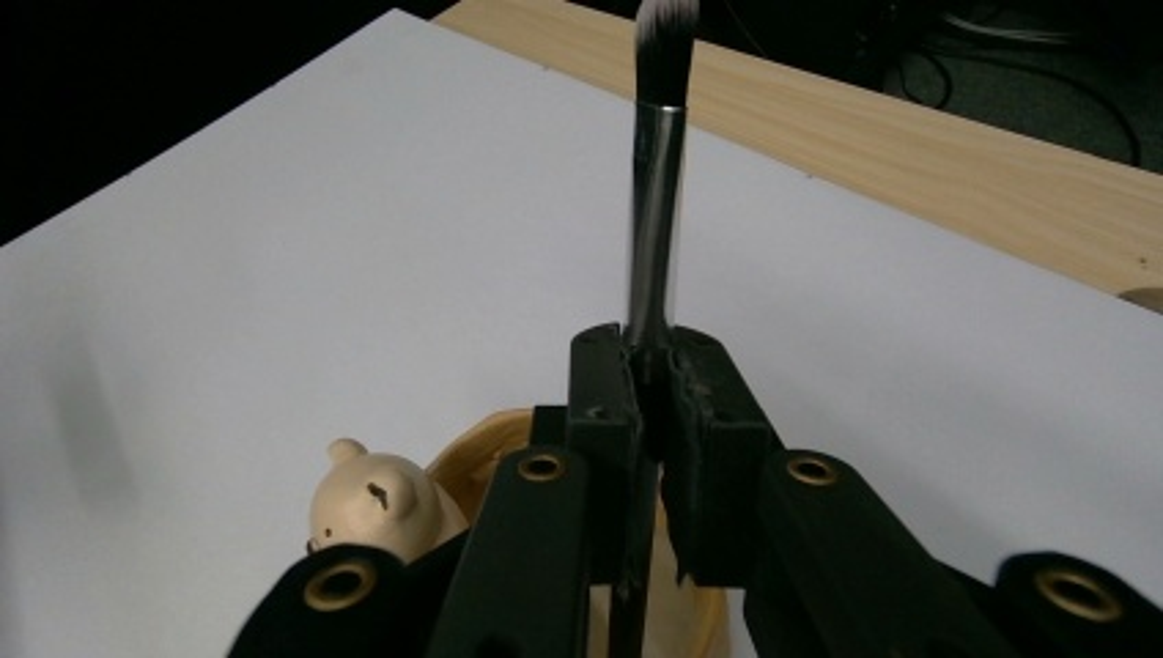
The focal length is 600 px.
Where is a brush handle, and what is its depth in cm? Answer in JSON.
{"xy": [659, 122], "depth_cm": 8.2}
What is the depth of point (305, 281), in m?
0.322
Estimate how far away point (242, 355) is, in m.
0.300
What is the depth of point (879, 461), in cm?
19.9
